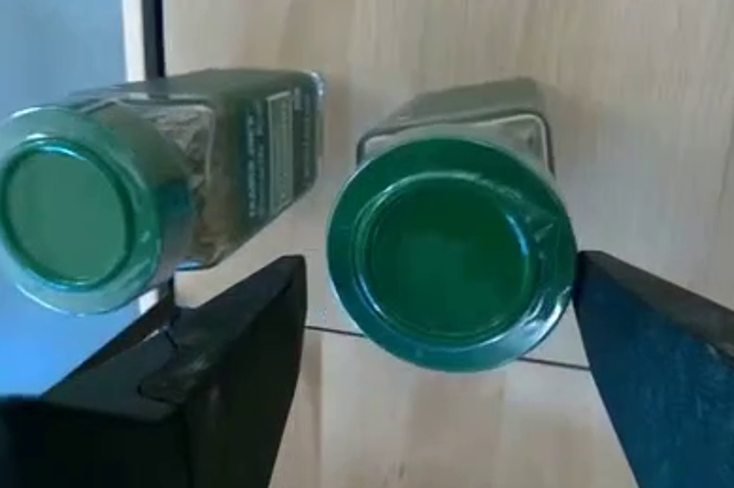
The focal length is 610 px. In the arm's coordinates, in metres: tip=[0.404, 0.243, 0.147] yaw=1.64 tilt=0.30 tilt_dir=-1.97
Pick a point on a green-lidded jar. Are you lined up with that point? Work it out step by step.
Green-lidded jar: at (450, 253)
Going straight down, the gripper lands at: (445, 279)
Gap right in the picture: about 0.000 m
Gap up in the picture: about 0.006 m
Picture right, in the arm's axes = (cos(yaw), sin(yaw)) = (cos(1.64), sin(1.64)) = (-0.069, 0.998)
Picture up, in the arm's axes = (-sin(yaw), cos(yaw)) = (-0.998, -0.069)
Move = gap right * picture right + gap up * picture up = 0.000 * (-0.069, 0.998) + 0.006 * (-0.998, -0.069) = (-0.006, 0.000) m
Target = tip + move = (0.404, 0.243) + (-0.006, 0.000) = (0.398, 0.243) m
Distance to move = sqrt((-0.006)^2 + 0.000^2) = 0.006 m
Lined up (within 0.02 m)? 0.006 < 0.02, so yes
